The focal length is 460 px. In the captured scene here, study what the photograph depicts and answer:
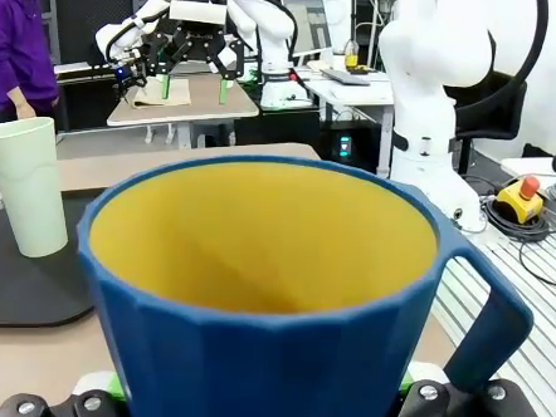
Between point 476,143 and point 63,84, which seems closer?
point 476,143

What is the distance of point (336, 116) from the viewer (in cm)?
273.4

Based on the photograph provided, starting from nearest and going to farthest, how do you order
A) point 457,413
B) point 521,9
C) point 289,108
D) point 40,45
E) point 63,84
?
1. point 457,413
2. point 289,108
3. point 40,45
4. point 521,9
5. point 63,84

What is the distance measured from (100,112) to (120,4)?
109.0 cm

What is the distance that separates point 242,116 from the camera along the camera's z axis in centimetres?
170.8

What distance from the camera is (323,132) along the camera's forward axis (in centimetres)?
273.4

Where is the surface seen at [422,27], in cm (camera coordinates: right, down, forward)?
(23.9, -29.7, 68.4)

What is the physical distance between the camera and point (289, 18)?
182.5cm

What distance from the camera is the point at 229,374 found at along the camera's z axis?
0.064 meters

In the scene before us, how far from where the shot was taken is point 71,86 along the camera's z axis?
12.565 ft

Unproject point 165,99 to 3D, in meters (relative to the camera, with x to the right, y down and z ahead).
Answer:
(-0.499, -0.485, 1.949)

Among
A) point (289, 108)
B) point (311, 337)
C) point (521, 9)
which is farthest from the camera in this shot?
point (521, 9)

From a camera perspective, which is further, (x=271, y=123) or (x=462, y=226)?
(x=271, y=123)

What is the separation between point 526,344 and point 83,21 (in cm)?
451.1

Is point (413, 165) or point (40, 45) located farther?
point (40, 45)

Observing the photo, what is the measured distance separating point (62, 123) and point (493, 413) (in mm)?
4450

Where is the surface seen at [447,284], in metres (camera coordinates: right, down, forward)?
(0.279, 0.125, 0.709)

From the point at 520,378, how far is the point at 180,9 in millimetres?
658

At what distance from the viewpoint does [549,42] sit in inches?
95.97

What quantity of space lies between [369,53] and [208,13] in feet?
10.523

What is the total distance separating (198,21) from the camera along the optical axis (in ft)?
1.956

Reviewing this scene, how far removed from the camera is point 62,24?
3876 mm

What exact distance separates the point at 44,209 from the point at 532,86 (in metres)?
3.042
